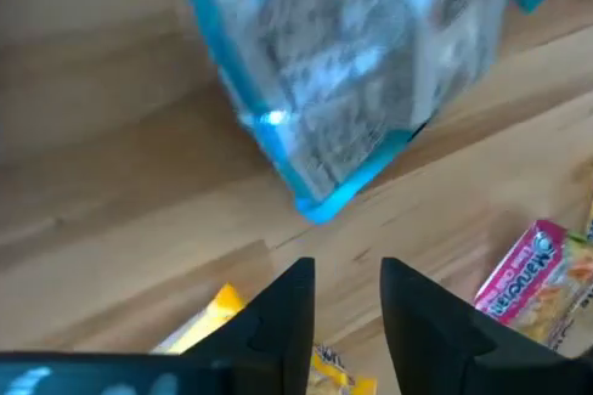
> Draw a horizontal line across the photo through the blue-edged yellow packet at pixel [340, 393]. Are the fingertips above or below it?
Above.
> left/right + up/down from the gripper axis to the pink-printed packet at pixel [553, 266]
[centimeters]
Right by 15.2cm and down by 7.4cm.
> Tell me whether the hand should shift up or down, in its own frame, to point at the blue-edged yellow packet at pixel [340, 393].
Down.
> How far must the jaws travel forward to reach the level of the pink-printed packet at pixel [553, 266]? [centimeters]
Around 14.4cm.
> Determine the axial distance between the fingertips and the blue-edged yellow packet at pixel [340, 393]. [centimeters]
Around 6.6cm.
